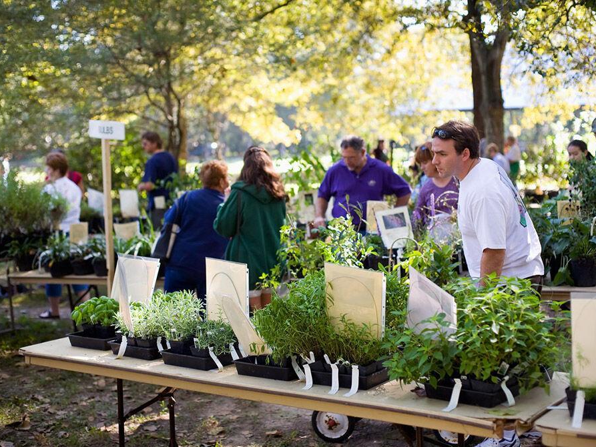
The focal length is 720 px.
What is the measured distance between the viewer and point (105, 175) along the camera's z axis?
4.40 metres

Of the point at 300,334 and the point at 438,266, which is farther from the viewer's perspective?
the point at 438,266

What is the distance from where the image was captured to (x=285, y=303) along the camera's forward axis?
253cm

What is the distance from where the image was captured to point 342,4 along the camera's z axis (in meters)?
7.24

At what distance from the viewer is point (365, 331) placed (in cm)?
242

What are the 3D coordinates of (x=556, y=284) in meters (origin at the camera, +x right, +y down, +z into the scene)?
(1.44, 0.34, 4.04)

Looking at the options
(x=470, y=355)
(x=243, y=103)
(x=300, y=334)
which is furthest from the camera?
(x=243, y=103)

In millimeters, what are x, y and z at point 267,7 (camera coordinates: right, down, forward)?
(-386, -2780, 9262)

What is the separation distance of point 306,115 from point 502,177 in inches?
520

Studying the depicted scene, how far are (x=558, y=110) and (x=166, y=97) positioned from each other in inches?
194

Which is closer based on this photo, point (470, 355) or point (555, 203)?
point (470, 355)

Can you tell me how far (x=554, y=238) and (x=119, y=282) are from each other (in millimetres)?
2524

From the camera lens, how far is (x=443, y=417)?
2.11 m

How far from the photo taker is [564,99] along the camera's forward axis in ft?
18.2

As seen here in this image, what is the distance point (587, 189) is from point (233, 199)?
212 cm

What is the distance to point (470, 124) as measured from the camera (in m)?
2.71

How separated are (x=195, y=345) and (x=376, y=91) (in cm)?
1287

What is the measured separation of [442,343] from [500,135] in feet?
21.7

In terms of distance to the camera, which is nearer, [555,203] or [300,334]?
[300,334]

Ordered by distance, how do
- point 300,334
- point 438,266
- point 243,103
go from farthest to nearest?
point 243,103 → point 438,266 → point 300,334

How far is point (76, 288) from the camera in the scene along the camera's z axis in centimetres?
700

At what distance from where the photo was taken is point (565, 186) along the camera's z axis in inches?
351

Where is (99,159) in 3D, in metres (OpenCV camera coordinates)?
(-3.27, -1.05, 11.82)
